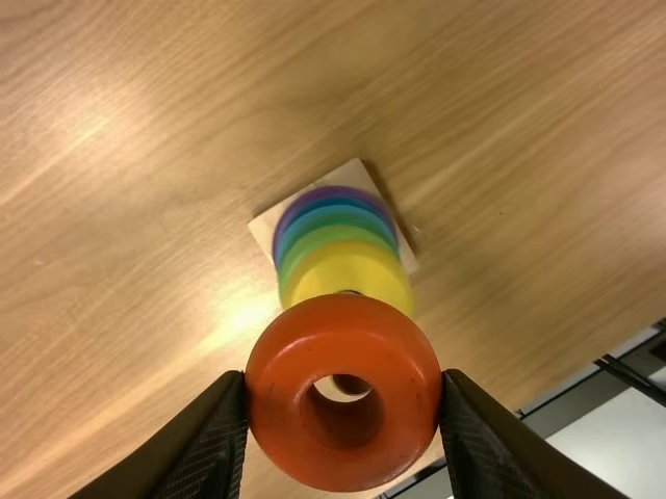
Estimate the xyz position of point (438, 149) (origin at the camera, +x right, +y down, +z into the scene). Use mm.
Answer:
(70, -67, 277)

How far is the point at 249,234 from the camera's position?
0.283 meters

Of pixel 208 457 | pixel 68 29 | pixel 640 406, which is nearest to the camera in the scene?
pixel 208 457

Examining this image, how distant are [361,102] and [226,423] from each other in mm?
235

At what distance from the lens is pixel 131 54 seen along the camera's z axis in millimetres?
258

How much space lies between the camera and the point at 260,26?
0.848 feet

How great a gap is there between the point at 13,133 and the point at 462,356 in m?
0.347

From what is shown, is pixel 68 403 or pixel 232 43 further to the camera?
pixel 68 403

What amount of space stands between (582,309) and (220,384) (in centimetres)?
30.6

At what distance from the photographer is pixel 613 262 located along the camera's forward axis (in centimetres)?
29.7

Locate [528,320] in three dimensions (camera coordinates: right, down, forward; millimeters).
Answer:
(143, 55, 303)

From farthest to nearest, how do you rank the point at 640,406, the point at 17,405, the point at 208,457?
the point at 640,406 → the point at 17,405 → the point at 208,457

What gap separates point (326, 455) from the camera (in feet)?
0.268

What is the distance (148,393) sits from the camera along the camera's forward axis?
301mm

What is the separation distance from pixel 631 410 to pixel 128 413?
0.393m

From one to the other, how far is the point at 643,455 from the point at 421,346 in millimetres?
372

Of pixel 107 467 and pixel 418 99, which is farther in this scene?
pixel 107 467

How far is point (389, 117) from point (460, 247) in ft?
0.340

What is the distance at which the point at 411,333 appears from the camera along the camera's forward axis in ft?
0.269

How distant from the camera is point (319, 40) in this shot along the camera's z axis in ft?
0.858

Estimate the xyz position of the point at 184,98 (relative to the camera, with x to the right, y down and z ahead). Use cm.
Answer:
(-9.9, -9.8, 26.5)

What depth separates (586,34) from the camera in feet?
0.877

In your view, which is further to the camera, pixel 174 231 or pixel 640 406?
pixel 640 406
